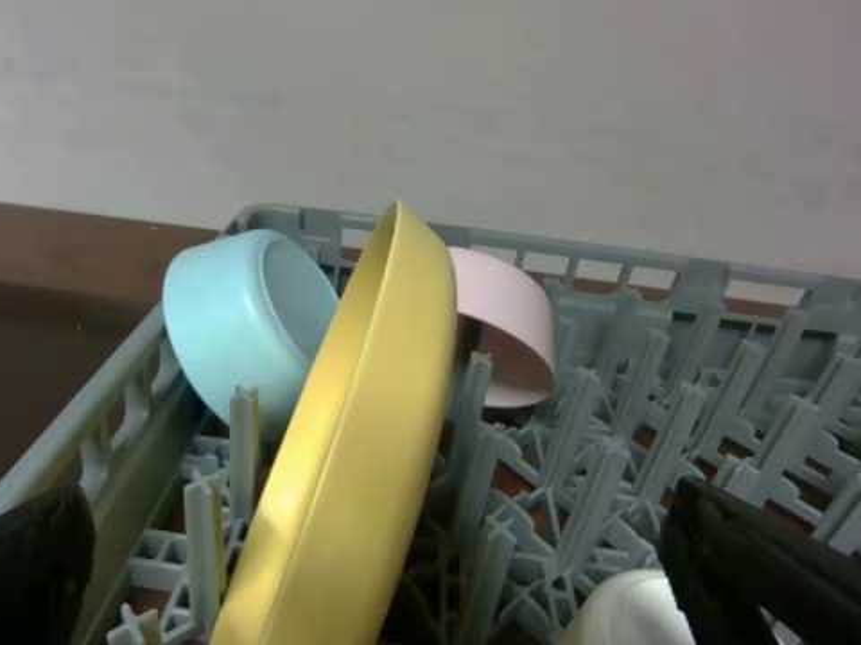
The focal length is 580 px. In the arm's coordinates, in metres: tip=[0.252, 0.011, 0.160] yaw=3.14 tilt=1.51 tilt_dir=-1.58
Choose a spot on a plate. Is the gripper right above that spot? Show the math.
Plate: pixel (357, 447)
Going straight down, the gripper lands at: (358, 611)
Error right in the image ≈ -0.002 m
Error up in the image ≈ 0.021 m
Image right, in the arm's axes = (cos(yaw), sin(yaw)) = (cos(3.14), sin(3.14)) = (-1.000, 0.002)
Image up, in the arm's axes = (-sin(yaw), cos(yaw)) = (-0.002, -1.000)
Move = error right * image right + error up * image up = -0.002 * (-1.000, 0.002) + 0.021 * (-0.002, -1.000) = (0.002, -0.021) m
Target = tip + move = (0.252, 0.011) + (0.002, -0.021) = (0.254, -0.010) m
Distance to move = sqrt(0.002^2 + (-0.021)^2) = 0.021 m
Lined up (within 0.02 m)? 0.021 >= 0.02, so no
